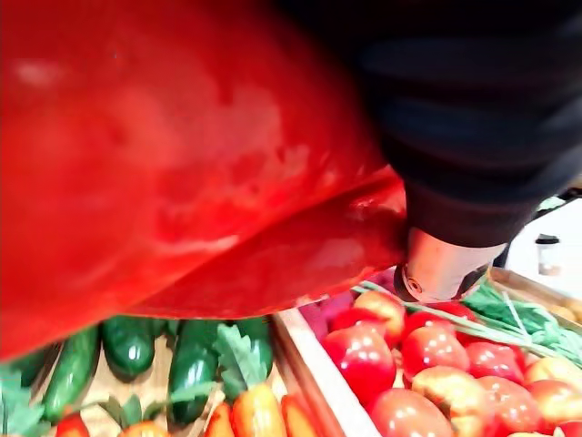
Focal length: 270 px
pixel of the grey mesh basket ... No grey mesh basket in view
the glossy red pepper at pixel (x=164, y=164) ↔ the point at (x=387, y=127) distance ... 1.9 inches
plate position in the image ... Not found
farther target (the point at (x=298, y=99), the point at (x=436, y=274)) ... The point at (x=436, y=274)
